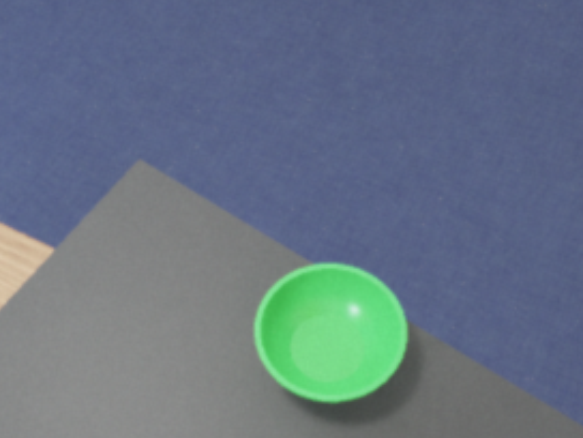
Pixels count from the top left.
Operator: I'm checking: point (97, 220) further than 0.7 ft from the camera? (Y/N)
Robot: Y
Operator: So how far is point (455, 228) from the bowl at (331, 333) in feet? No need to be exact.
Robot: 3 ft
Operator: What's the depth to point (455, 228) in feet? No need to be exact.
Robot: 4 ft
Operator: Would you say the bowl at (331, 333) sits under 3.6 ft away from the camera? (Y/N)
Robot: Y
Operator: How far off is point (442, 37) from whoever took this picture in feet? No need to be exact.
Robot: 5 ft
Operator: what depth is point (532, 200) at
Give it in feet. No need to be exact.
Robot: 4 ft
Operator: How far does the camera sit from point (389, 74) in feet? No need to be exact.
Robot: 5 ft
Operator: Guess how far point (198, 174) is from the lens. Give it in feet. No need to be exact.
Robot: 5 ft
